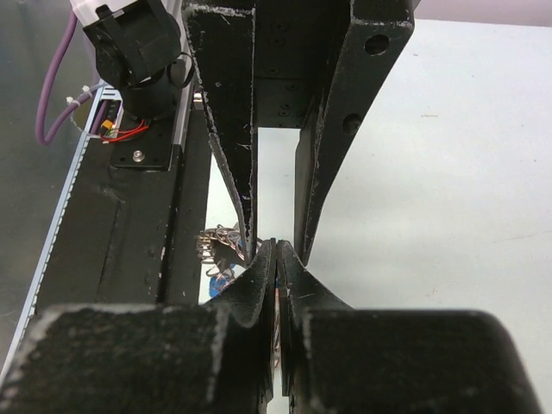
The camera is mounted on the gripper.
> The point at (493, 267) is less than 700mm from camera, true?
yes
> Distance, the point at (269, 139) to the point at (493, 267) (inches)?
roughly 12.5in
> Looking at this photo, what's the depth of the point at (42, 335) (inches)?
The depth is 1.3in.
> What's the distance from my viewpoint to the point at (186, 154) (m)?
I'd estimate 0.445m.
